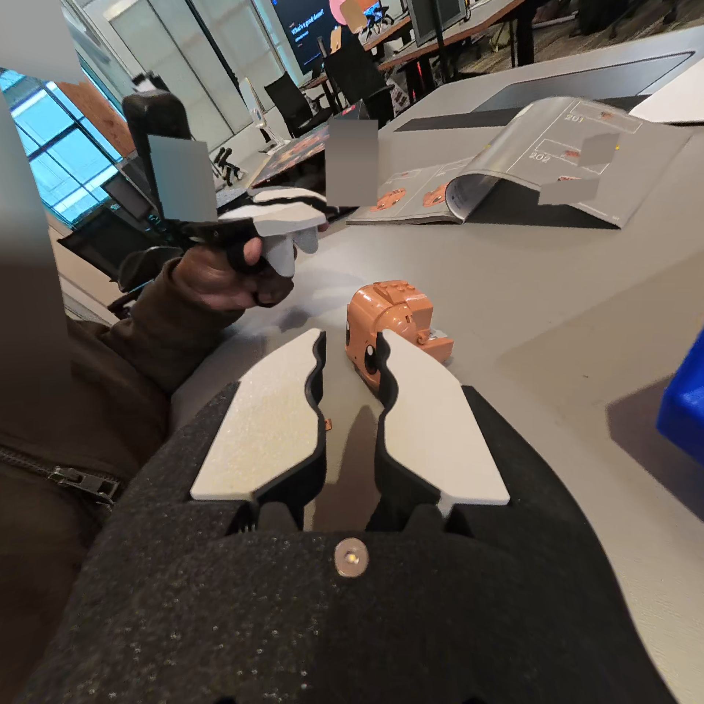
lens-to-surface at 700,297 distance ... 16cm
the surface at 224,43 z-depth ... 470cm
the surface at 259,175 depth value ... 59cm
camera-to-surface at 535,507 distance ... 6cm
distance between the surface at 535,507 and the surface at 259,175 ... 69cm
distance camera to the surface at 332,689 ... 4cm
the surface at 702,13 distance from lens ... 207cm
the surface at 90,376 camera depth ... 27cm
